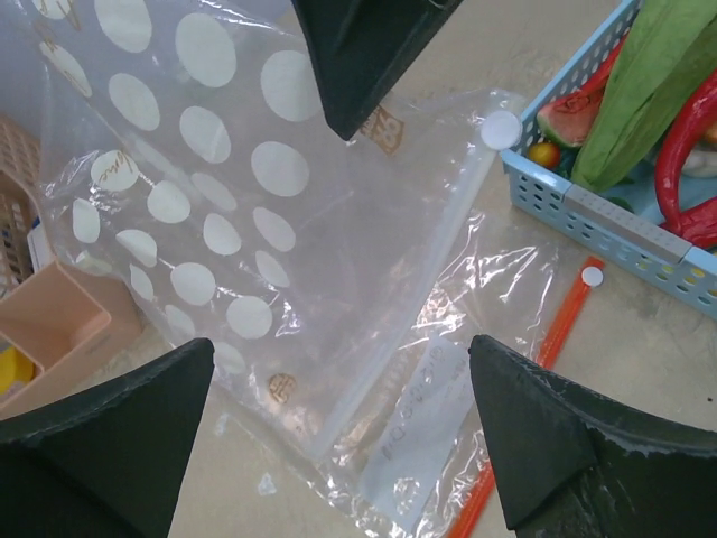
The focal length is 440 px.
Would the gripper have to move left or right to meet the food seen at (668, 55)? Right
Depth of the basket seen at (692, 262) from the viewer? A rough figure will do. Approx. 25 cm
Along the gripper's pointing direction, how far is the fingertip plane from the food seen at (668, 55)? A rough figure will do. Approx. 23 cm
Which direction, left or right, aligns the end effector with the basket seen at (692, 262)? Right
